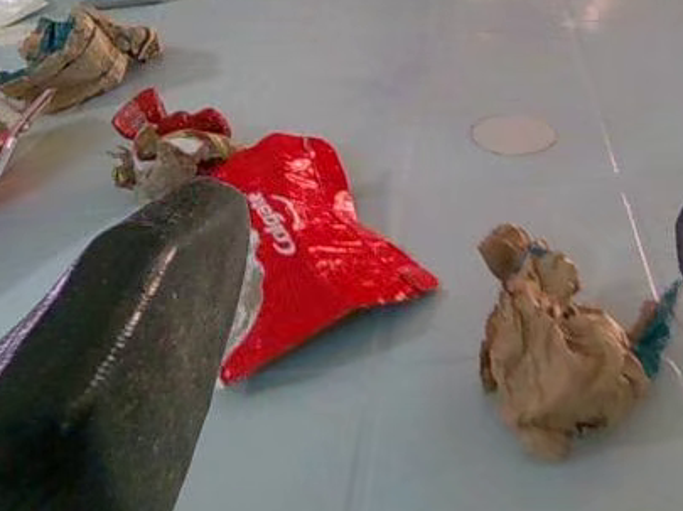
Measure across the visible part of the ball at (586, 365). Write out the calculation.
Actual span ~ 5.7 cm
Opposite edges: (486, 324), (647, 390)
Span in the image = sqrt((647 - 486)**2 + (390 - 324)**2) = 174 px
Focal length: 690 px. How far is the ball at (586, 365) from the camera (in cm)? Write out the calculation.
Depth = focal length * actual span / span in the image = 690 * 5.7 / 174 = 22.6 cm
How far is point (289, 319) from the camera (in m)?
0.245
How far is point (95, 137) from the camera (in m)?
0.415
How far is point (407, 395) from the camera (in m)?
0.239
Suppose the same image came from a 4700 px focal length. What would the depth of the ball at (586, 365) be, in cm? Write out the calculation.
Depth = focal length * actual span / span in the image = 4700 * 5.7 / 174 = 154.0 cm
